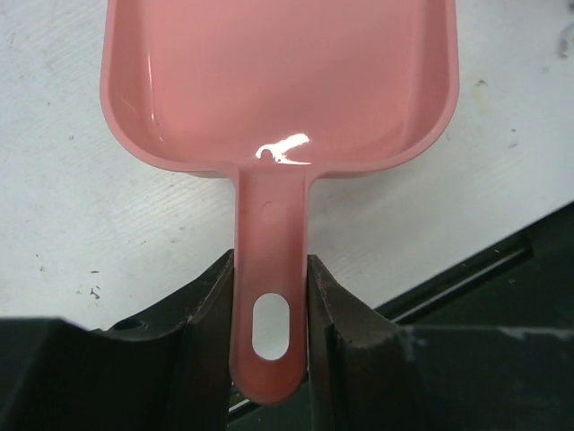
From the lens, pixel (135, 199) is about 25.1 cm away.
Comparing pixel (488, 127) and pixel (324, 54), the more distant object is pixel (488, 127).
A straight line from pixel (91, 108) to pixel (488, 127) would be 28.2 cm long.
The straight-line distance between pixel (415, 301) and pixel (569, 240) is 12.0 cm.
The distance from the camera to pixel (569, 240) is 25.3 cm.
